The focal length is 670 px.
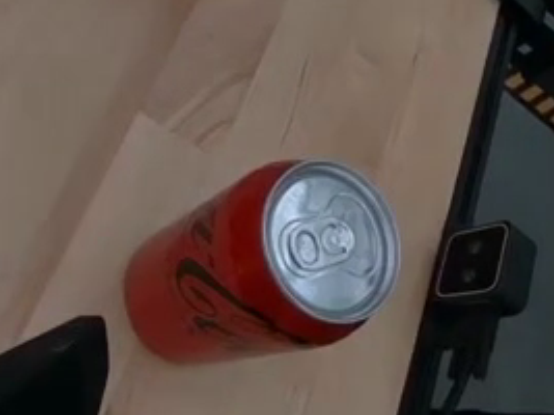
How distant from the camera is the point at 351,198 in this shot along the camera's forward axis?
22.7 centimetres

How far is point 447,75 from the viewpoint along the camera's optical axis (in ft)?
1.491

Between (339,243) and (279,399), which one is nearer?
(339,243)

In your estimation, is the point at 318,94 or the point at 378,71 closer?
the point at 318,94

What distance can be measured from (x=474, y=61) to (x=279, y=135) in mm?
181

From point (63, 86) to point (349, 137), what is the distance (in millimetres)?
164

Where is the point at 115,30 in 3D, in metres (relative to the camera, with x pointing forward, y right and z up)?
(0.338, -0.080, 0.088)

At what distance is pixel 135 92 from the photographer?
0.335 metres

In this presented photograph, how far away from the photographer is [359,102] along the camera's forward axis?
1.340ft

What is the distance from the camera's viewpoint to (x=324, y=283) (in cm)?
21.2

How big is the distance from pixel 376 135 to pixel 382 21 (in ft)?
0.267

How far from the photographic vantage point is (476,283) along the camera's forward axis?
14.31 inches

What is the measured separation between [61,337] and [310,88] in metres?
0.313

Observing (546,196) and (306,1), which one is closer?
(306,1)

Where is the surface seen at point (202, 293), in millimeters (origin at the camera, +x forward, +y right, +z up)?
(230, -26, -30)

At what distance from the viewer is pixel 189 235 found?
0.240 m

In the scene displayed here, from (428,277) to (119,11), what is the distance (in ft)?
0.745

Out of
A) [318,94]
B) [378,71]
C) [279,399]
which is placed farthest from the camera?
[378,71]

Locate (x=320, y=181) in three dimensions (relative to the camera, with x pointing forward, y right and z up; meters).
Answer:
(0.222, 0.014, 0.008)

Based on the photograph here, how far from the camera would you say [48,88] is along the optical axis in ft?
1.028

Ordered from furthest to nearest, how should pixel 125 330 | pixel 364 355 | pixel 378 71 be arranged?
1. pixel 378 71
2. pixel 364 355
3. pixel 125 330

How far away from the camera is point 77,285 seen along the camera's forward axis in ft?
0.970
